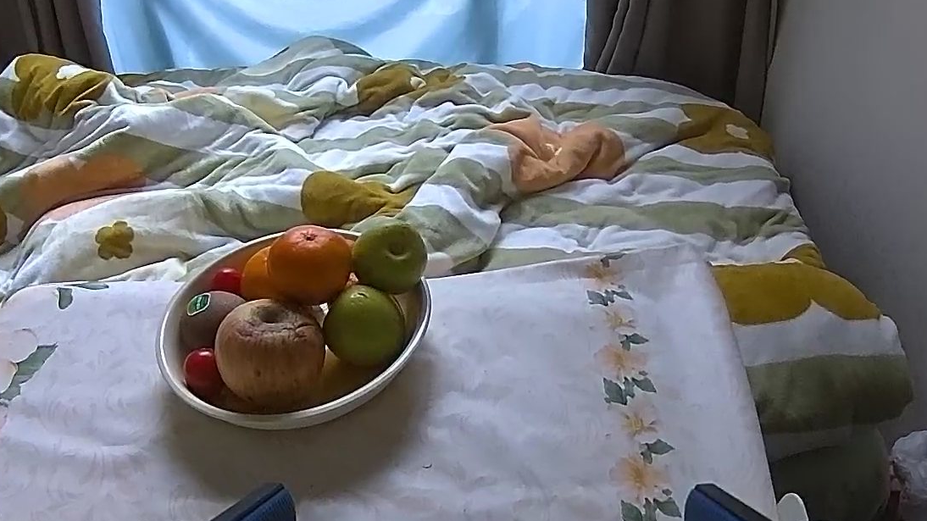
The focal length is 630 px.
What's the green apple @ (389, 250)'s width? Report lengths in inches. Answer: About 2.0in.
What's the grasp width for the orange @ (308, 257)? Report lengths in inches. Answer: Looks like 2.2in.
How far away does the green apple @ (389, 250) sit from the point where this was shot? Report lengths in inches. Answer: Roughly 16.4in.
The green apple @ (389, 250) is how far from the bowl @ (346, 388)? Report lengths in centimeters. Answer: Best guess: 9.6cm.
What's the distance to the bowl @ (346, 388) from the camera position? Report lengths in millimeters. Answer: Estimated at 399mm.
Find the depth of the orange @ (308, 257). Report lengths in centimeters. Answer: About 38.9cm from the camera.
